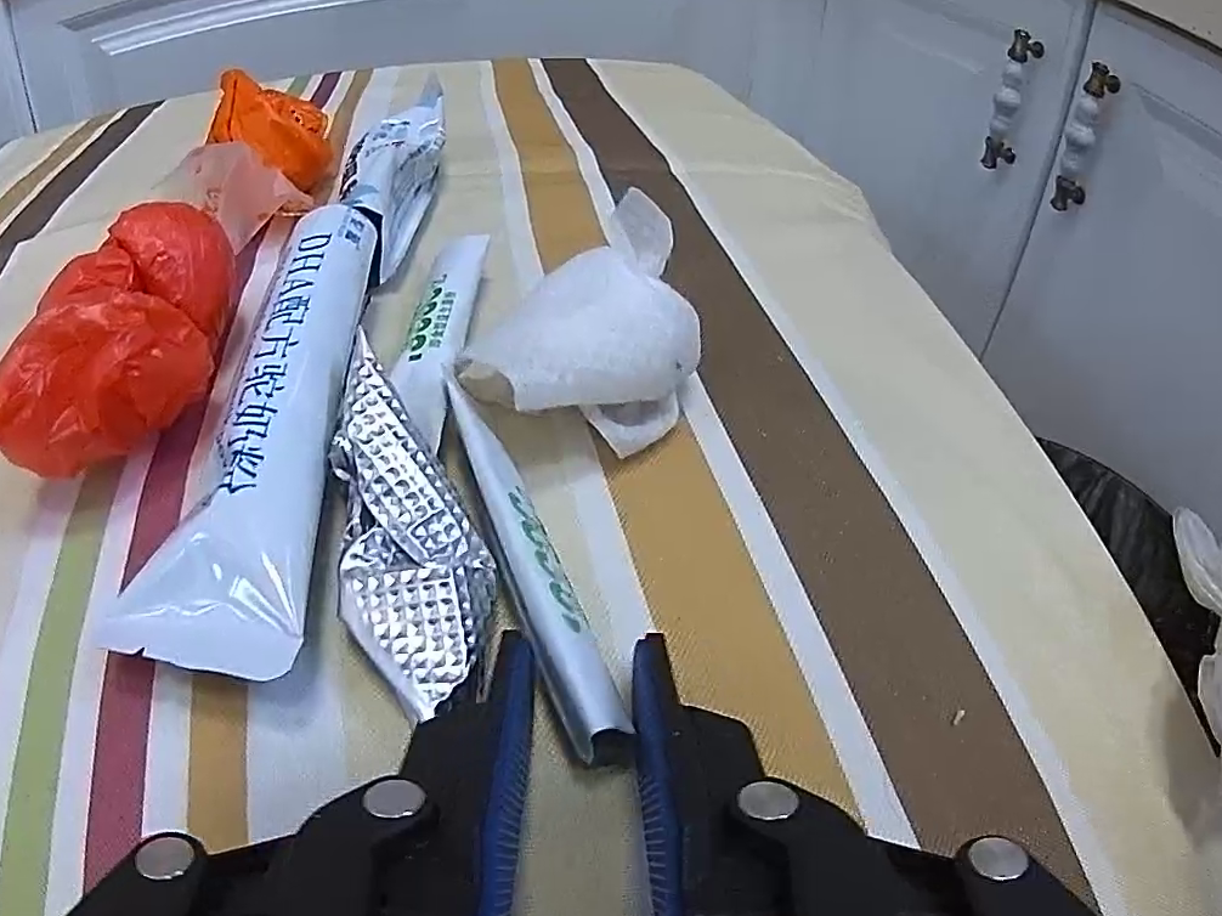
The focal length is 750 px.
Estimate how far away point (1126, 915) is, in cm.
9.1
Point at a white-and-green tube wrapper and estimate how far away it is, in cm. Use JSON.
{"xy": [536, 565], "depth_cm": 13.3}
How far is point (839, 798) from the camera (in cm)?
11.2
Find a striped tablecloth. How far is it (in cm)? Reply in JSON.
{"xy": [767, 468], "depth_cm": 16.8}
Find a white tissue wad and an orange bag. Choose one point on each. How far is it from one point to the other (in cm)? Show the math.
White tissue wad: pixel (597, 346), depth ≈ 15.5 cm
Orange bag: pixel (269, 128), depth ≈ 24.2 cm
Difference across the image ≈ 15.9 cm
Depth difference = 24.2 − 15.5 = 8.7 cm
Total distance = √(difference across the image² + depth difference²) = √(15.9² + 8.7²) = 18.1 cm
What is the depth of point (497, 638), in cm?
13.2
